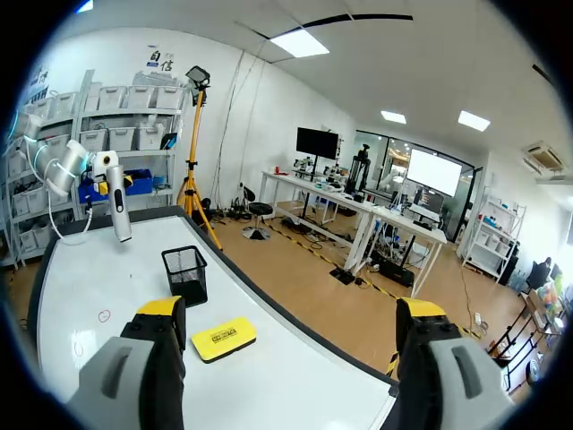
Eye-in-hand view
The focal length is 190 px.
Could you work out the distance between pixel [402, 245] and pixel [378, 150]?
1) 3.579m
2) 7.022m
1

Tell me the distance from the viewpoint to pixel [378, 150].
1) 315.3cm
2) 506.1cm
2

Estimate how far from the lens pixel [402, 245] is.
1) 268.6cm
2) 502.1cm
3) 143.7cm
1

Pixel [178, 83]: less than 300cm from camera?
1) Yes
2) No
1

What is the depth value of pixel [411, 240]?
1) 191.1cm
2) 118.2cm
1

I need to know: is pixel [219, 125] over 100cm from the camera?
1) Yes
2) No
1

